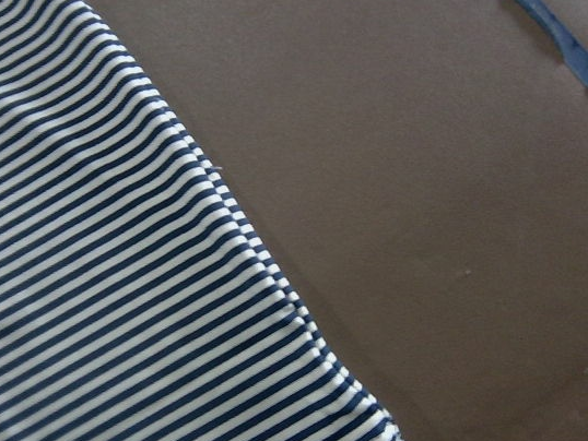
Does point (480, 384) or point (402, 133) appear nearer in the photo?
point (480, 384)

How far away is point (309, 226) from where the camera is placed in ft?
0.648

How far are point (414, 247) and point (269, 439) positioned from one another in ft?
0.291

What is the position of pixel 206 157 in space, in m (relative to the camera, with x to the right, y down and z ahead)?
(-0.036, -0.025, 0.205)

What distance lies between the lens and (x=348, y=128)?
20.5 cm

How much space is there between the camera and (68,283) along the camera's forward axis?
0.633 feet

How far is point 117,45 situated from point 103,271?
96 millimetres

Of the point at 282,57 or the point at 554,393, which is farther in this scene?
the point at 282,57

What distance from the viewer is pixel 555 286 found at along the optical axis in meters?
0.190

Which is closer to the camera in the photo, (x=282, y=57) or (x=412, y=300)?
(x=412, y=300)

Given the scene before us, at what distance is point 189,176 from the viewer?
0.199 metres

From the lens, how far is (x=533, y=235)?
0.194 meters

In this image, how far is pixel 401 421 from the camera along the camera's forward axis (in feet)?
0.595

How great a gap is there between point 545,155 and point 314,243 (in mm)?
96

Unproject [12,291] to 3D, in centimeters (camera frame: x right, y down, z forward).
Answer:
(-11.0, 2.8, 19.3)

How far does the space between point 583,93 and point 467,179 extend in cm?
5.9

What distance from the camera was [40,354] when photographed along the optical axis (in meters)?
0.186

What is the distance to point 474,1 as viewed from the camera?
0.215m

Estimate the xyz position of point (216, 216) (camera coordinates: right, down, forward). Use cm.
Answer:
(-3.0, -0.1, 19.6)

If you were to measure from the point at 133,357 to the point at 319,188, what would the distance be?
9.6 cm

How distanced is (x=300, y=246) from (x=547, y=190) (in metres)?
0.097
